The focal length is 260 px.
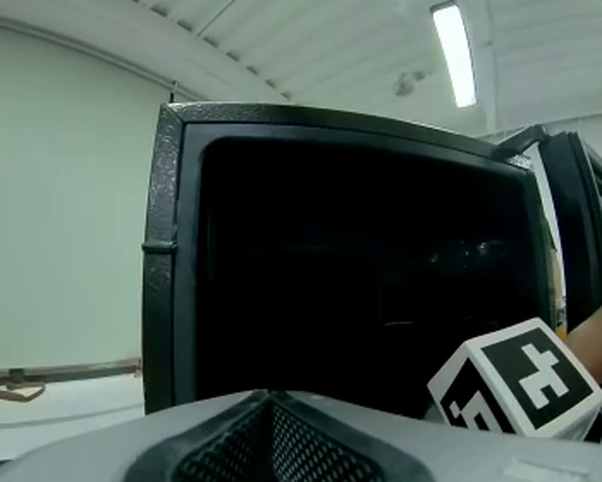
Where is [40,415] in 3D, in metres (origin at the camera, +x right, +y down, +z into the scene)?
(-1.114, 0.748, 0.632)

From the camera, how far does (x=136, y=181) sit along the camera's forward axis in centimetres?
150.1

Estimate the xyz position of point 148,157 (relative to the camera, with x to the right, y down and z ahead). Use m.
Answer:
(-1.037, -0.608, 1.591)

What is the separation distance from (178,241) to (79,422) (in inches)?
52.71

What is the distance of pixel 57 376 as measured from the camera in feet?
2.971

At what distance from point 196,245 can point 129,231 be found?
1.633m

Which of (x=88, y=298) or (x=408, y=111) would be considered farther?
(x=408, y=111)

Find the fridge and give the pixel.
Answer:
[363,262]

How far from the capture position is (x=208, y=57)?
5.934ft

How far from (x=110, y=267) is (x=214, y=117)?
1565 mm

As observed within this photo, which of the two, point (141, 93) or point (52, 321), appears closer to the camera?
point (52, 321)

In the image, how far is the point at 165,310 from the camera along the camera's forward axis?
12.7 cm

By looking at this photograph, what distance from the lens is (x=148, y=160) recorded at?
5.205 feet

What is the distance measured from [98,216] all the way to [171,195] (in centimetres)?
159.0

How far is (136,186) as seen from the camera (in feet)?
4.907

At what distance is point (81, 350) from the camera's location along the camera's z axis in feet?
3.478

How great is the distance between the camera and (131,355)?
1.294 metres

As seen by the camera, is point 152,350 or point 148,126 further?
point 148,126
